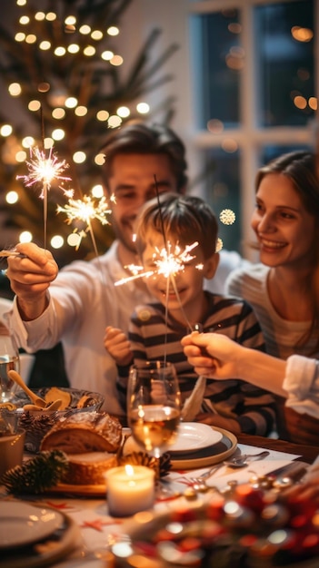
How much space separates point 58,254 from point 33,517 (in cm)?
212

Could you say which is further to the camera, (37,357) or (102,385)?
(37,357)

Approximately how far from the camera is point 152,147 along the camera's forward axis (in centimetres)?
238

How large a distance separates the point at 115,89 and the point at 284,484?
2174 millimetres

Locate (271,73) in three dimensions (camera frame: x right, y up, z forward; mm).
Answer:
(459, 864, 3447)

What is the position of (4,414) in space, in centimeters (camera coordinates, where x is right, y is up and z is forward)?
(-26, -22, 143)

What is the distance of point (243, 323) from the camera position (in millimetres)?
2051

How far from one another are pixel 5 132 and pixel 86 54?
44cm

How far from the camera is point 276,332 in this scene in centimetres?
218

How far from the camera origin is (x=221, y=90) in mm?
3590

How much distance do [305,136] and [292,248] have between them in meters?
1.34

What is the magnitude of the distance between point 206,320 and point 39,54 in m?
1.61

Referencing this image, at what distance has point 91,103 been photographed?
124 inches

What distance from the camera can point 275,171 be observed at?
6.86 ft

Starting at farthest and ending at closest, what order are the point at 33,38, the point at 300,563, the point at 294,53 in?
the point at 294,53 > the point at 33,38 > the point at 300,563

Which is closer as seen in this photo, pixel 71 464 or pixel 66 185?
pixel 71 464

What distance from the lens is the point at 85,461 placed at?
1344mm

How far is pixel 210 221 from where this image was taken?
2.03 m

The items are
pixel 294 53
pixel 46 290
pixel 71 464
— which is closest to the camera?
pixel 71 464

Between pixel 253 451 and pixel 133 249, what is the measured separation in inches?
39.0

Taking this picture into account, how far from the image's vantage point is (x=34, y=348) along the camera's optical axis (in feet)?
7.18

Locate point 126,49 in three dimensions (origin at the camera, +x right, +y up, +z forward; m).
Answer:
(-0.14, 1.00, 3.59)

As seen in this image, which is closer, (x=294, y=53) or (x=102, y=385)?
(x=102, y=385)
